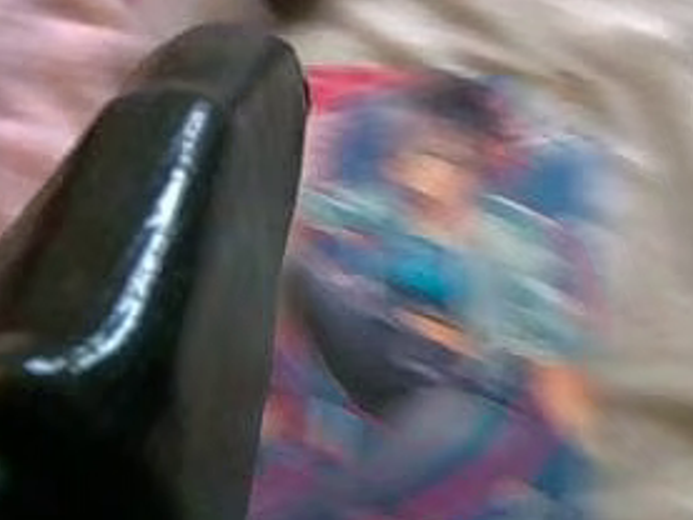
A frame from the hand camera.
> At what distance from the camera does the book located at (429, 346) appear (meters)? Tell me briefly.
Close to 0.315 meters.
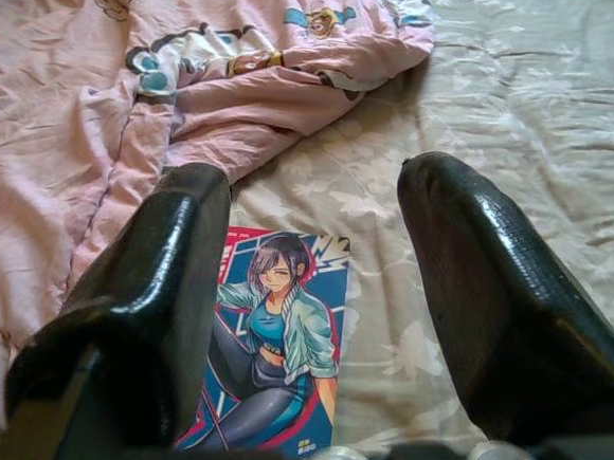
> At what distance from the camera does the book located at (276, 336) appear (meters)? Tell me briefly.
Close to 0.307 meters.
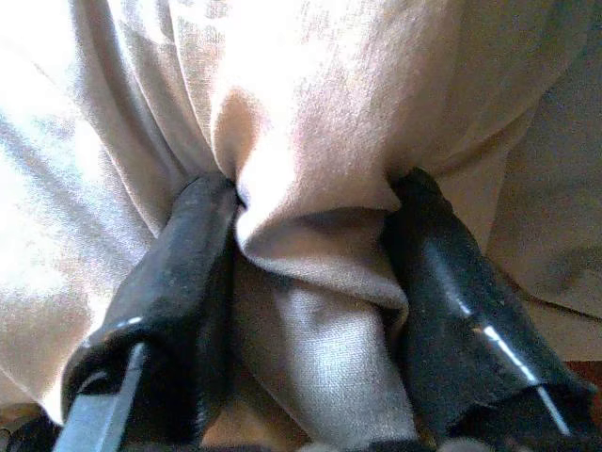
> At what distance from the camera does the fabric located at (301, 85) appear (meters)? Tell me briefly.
Close to 0.057 meters.
